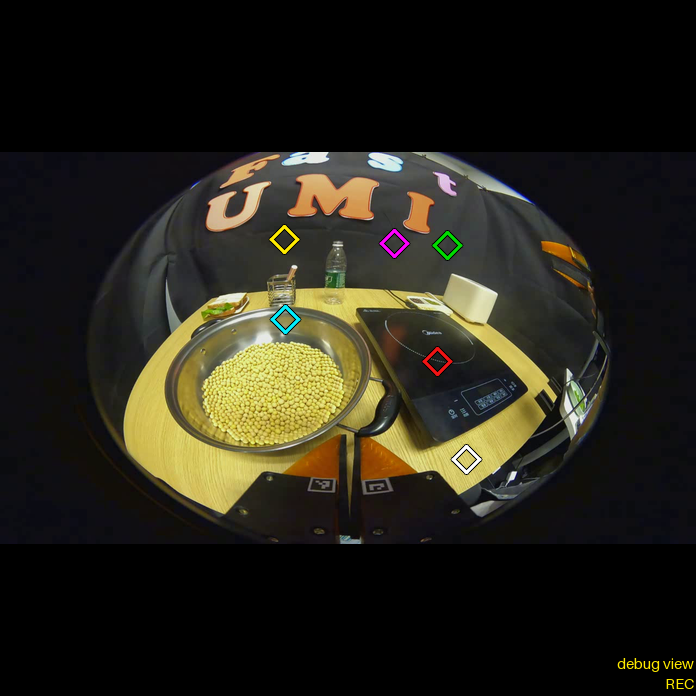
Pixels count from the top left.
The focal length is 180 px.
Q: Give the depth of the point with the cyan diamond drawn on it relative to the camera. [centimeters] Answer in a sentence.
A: It's roughly 30.0 cm from the lens.
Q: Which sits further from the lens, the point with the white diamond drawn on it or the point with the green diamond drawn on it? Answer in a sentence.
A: The point with the green diamond drawn on it is further.
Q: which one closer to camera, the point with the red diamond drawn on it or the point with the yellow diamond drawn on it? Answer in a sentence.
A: The point with the red diamond drawn on it is closer to the camera.
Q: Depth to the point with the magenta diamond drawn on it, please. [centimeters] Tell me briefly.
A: 63.1 cm from the camera.
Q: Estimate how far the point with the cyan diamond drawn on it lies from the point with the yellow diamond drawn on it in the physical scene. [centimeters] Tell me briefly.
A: Just about 56.5 cm.
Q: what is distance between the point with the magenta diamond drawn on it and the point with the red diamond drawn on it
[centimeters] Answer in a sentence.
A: It's about 70.0 cm.
